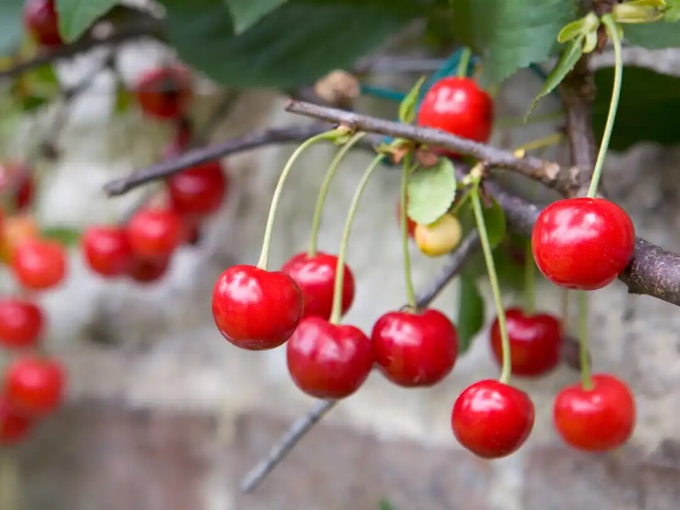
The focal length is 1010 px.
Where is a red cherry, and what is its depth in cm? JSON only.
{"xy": [583, 242], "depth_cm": 18.1}
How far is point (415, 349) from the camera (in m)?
0.21
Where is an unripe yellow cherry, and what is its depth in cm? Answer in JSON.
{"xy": [439, 236], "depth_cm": 21.9}
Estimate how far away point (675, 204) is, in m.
0.27
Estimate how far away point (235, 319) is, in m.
0.19
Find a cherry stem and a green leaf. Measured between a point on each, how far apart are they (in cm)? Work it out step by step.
Cherry stem: at (492, 281), depth: about 21.2 cm
Green leaf: at (559, 70), depth: about 20.6 cm
Difference across the image: about 4.5 cm
Depth difference = 21.2 - 20.6 = 0.6 cm
Total distance = sqrt(difference across the image^2 + depth difference^2) = sqrt(4.5^2 + 0.6^2) = 4.5 cm
